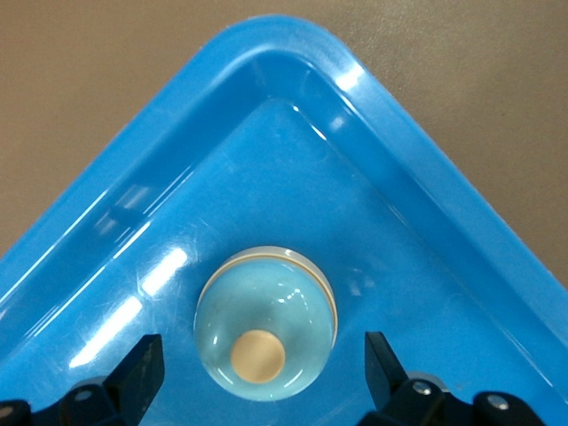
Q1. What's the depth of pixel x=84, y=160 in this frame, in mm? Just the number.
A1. 164

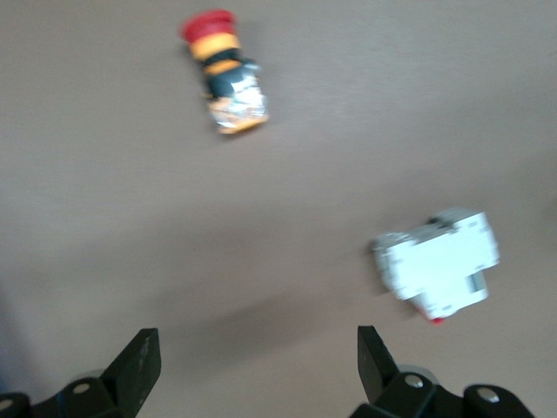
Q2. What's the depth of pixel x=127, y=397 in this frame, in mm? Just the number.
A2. 117

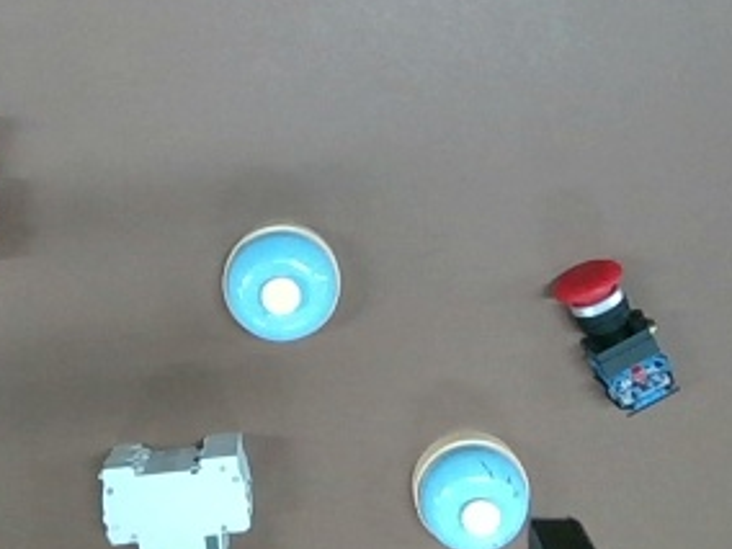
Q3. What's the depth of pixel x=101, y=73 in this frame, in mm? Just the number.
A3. 524

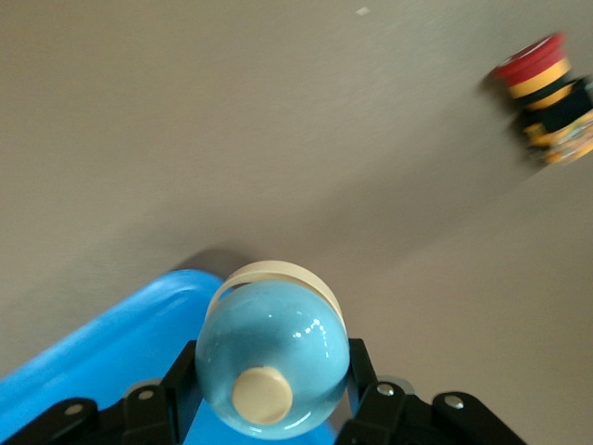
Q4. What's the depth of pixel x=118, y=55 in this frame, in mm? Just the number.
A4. 244

